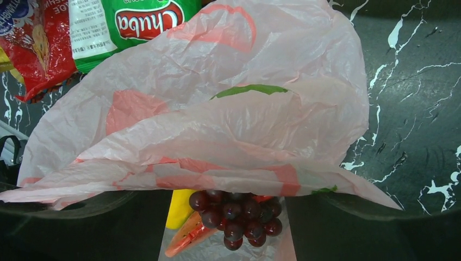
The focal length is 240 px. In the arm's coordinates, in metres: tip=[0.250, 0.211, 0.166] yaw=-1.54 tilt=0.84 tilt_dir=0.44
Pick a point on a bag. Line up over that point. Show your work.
Bag: pixel (136, 132)
Spot straight below the gripper: (278, 134)
Offset right in the image ≈ -0.026 m
Offset up in the image ≈ 0.024 m
Image right, in the arm's axes = (cos(yaw), sin(yaw)) = (cos(-1.54), sin(-1.54)) = (0.031, -1.000)
Image up, in the arm's axes = (-sin(yaw), cos(yaw)) = (1.000, 0.031)
Move = offset right × image right + offset up × image up = -0.026 × (0.031, -1.000) + 0.024 × (1.000, 0.031) = (0.023, 0.027) m
New position = tip + move = (0.250, 0.211) + (0.023, 0.027) = (0.273, 0.238) m
Length of the move = √(0.023² + 0.027²) = 0.035 m
Lined up already (within 0.02 m)? 0.035 ≥ 0.02, so no
